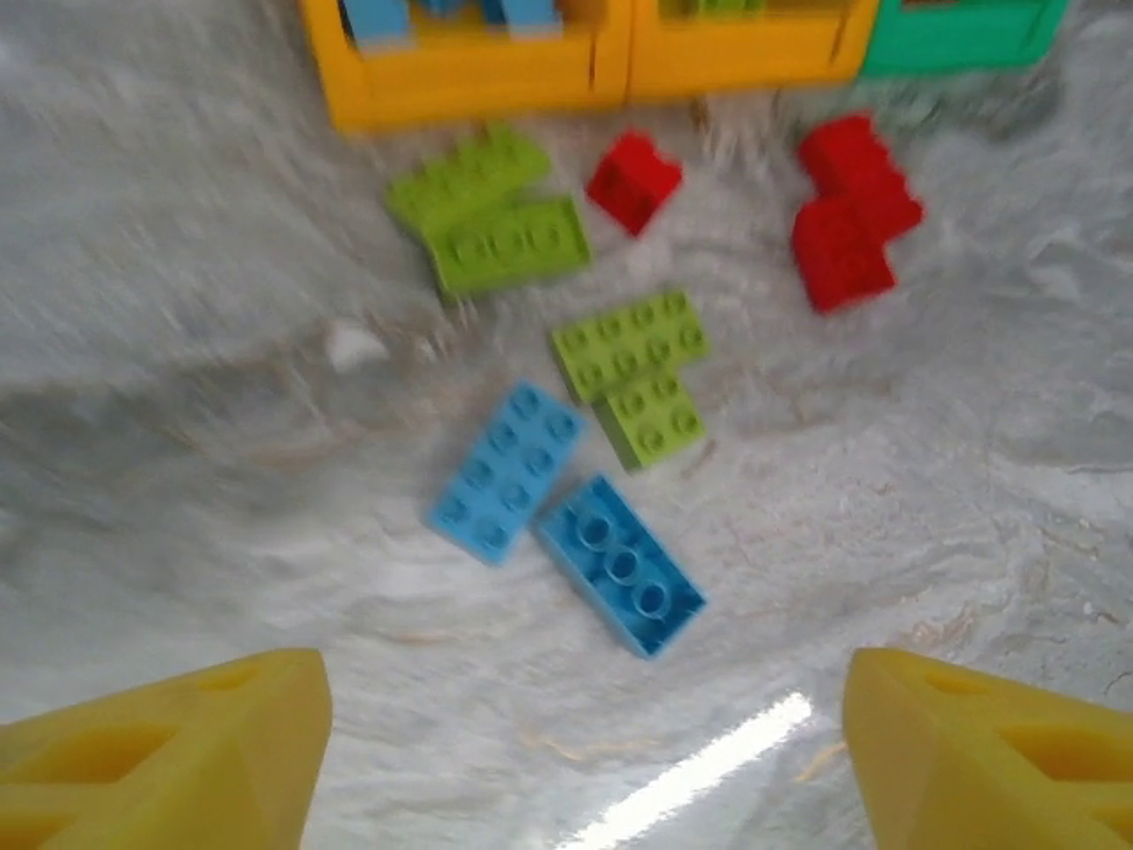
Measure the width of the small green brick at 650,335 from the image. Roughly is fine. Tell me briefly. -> Approximately 3 centimeters.
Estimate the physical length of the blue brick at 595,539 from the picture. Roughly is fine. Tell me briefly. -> 6 centimeters end to end.
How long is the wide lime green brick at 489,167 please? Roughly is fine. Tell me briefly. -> 6 centimeters end to end.
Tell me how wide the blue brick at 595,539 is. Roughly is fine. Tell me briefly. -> 3 centimeters, roughly.
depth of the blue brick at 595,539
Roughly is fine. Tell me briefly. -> 26 centimeters, roughly.
